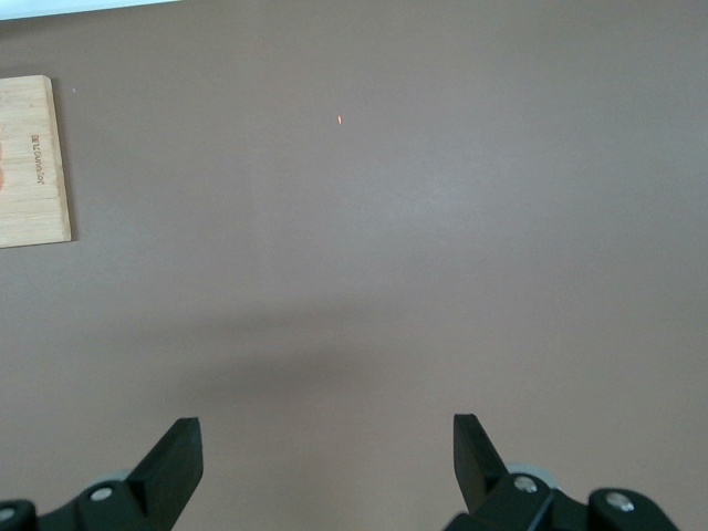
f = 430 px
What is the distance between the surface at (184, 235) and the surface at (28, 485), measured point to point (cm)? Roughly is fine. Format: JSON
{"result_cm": 47}
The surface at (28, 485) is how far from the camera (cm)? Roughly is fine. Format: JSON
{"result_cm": 67}
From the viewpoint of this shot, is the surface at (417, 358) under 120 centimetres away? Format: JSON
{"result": true}
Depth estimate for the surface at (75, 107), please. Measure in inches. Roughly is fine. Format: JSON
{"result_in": 25}
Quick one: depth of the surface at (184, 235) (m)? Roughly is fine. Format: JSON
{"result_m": 0.64}
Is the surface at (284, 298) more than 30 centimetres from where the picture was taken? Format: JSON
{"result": true}
